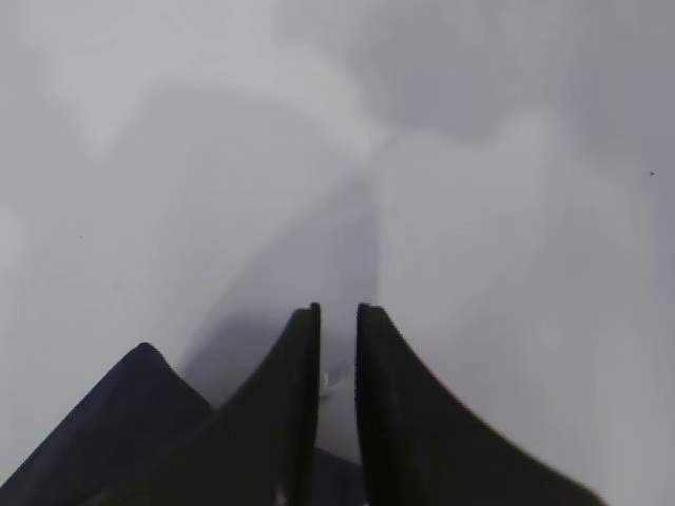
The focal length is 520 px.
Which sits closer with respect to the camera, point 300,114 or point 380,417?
point 380,417

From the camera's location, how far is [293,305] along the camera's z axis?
0.25m

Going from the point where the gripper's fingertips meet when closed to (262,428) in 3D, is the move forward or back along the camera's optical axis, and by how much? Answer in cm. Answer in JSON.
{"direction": "back", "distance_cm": 4.9}

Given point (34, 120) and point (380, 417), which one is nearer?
point (380, 417)

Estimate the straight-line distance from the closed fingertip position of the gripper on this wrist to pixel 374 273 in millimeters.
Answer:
116

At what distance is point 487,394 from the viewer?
0.21 meters

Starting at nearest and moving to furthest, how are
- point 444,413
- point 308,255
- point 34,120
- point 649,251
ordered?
point 444,413, point 649,251, point 308,255, point 34,120

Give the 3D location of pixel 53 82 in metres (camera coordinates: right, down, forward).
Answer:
(-0.179, -0.094, 0.326)

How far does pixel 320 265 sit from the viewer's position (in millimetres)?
246

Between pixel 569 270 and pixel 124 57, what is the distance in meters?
0.26

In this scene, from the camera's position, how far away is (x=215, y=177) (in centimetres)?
27.2

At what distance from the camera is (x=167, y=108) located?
0.29 metres

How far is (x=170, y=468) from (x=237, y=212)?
20.8cm

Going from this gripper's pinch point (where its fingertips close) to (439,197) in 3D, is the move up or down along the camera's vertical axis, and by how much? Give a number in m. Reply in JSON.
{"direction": "up", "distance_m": 0.041}

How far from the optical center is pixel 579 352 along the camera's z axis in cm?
20.1

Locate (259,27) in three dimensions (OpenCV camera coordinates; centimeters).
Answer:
(-4.1, -10.6, 26.8)

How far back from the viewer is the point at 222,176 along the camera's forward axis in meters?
0.27

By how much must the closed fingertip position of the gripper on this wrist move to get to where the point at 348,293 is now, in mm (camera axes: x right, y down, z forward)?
(5, 2, 118)

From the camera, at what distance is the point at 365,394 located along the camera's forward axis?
10.1 centimetres

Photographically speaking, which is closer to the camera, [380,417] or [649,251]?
[380,417]

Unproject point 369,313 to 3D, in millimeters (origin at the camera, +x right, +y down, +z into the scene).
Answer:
(6, 17, 112)

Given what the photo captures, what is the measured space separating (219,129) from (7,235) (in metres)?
0.17

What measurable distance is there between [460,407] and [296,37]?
0.22 m

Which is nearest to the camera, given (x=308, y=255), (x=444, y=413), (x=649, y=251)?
(x=444, y=413)

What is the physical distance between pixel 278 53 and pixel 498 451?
0.770 feet

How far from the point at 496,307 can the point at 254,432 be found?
0.16 metres

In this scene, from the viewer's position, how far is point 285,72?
260 mm
